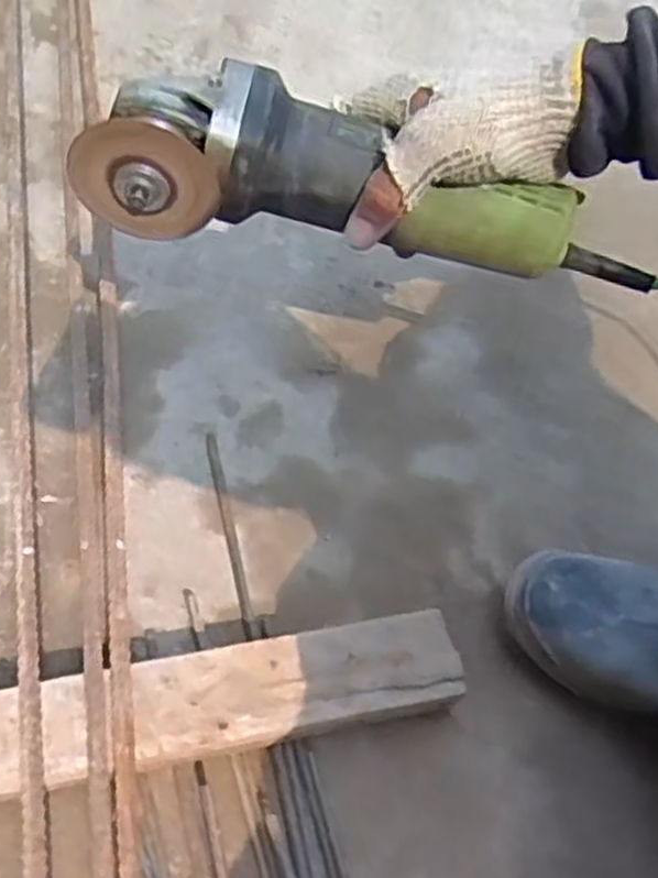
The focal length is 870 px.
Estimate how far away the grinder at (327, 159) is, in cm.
50.7
